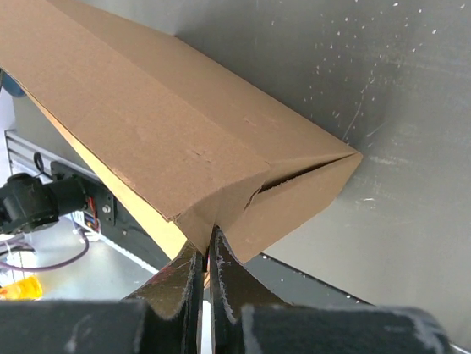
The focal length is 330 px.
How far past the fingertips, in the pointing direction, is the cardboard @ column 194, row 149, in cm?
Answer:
2.4 cm
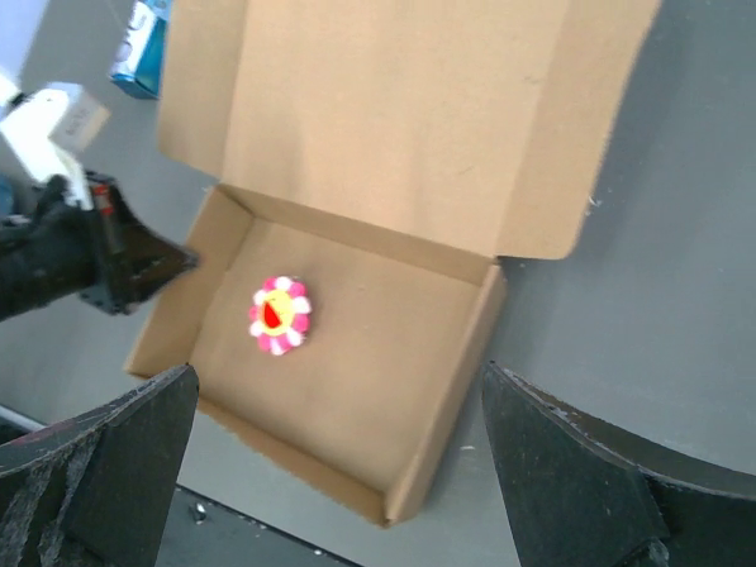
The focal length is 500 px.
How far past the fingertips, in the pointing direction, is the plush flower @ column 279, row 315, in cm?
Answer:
18.9 cm
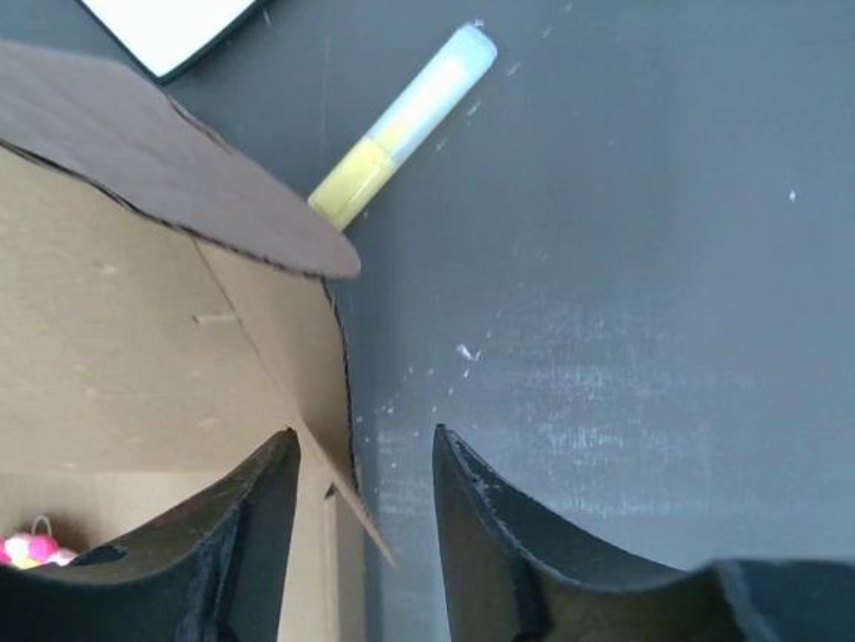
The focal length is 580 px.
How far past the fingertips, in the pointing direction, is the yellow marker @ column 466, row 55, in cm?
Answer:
21.2 cm
